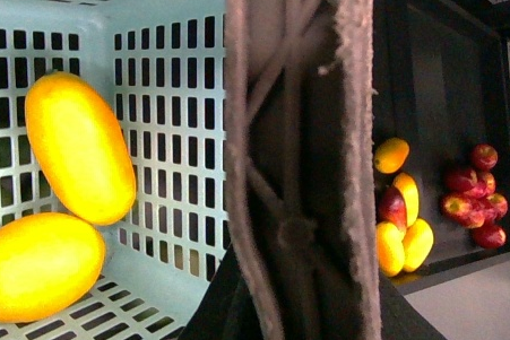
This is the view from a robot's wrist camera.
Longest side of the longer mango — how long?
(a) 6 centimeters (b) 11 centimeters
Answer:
(b)
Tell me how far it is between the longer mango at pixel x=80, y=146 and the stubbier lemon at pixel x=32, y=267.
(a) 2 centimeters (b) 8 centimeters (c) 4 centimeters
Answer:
(b)
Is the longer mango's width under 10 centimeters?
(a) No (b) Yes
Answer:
(b)
